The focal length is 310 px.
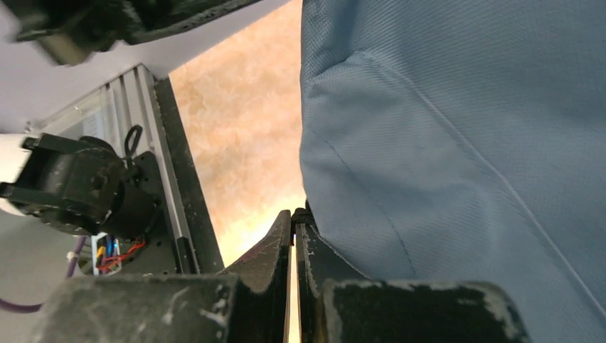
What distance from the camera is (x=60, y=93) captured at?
542 millimetres

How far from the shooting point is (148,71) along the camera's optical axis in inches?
22.27

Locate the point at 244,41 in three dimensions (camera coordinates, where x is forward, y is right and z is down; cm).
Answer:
(50.2, -9.6, -21.6)

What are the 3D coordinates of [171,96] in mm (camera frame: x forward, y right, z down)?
(515, -220, -130)

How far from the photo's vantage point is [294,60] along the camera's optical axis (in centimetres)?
45.1

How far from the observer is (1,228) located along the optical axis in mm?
482

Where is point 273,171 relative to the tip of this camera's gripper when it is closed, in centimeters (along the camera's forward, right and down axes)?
(23.1, -3.3, -2.3)

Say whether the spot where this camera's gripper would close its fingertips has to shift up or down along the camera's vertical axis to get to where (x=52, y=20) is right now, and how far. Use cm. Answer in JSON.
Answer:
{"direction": "up", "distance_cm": 6.4}

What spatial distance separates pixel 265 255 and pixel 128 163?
0.42 meters

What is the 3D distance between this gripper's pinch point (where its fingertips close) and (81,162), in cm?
24.7

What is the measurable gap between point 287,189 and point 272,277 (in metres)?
0.29

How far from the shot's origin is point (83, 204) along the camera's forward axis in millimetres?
279

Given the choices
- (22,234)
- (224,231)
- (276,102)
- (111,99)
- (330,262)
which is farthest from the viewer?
(111,99)

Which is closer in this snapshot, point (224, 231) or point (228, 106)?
point (224, 231)

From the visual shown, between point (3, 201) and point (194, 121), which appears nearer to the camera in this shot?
point (3, 201)

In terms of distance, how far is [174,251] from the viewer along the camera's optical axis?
362 millimetres

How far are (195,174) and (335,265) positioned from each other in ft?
1.23

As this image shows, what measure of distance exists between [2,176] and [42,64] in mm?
339

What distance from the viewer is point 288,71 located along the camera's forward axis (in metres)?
0.44

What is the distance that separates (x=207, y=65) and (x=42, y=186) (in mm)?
310

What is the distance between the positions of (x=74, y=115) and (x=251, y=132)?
0.37 m

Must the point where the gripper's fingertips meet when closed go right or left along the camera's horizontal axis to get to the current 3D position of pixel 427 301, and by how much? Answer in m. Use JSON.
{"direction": "right", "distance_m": 0.017}

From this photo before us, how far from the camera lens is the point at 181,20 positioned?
0.332 ft

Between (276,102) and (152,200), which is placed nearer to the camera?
(152,200)

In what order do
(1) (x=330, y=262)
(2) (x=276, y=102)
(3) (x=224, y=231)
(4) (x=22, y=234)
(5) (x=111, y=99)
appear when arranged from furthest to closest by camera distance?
(5) (x=111, y=99)
(4) (x=22, y=234)
(2) (x=276, y=102)
(3) (x=224, y=231)
(1) (x=330, y=262)

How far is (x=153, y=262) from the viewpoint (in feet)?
1.19

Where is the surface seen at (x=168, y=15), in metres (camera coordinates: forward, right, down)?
(0.100, -0.044, -0.052)
